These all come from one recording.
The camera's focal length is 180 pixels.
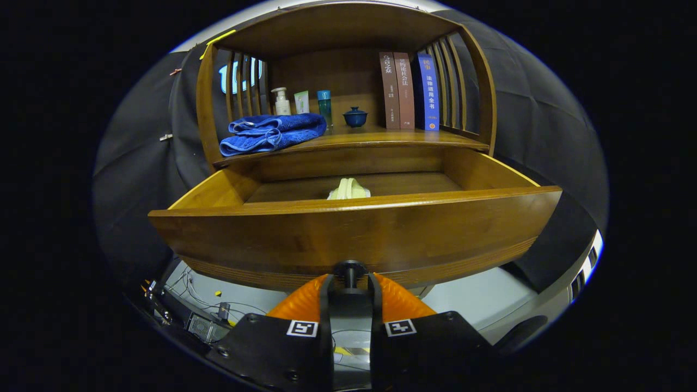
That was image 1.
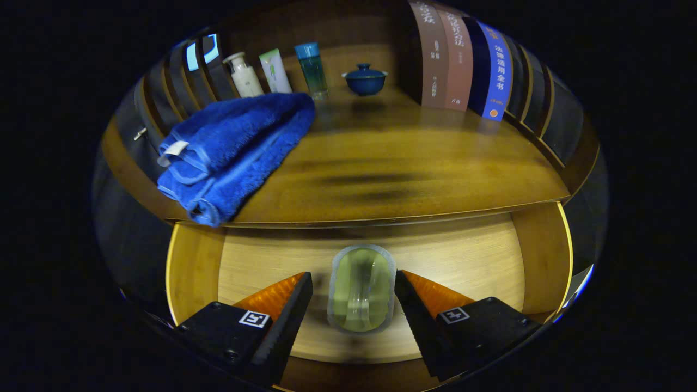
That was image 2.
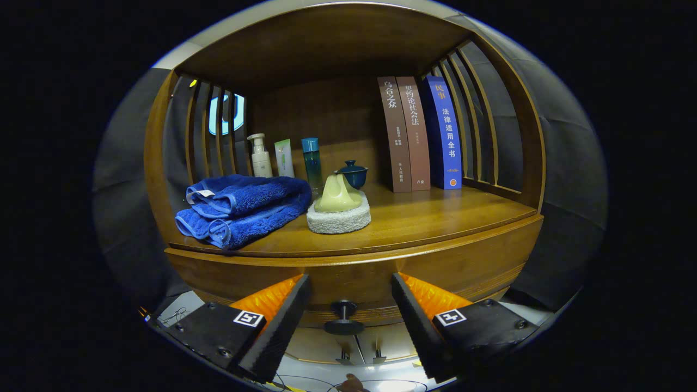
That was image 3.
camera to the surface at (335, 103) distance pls 16.1 inches
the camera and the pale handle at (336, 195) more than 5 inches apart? yes
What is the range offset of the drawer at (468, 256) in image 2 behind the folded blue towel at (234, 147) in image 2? 3.0 inches
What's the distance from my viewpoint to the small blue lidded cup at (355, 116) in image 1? 16.5 inches
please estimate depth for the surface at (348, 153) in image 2 6.0 inches
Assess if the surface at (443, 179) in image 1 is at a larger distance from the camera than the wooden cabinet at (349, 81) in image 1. no
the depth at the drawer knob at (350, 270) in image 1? 5.2 inches
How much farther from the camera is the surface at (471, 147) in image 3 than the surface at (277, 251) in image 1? 6.3 inches
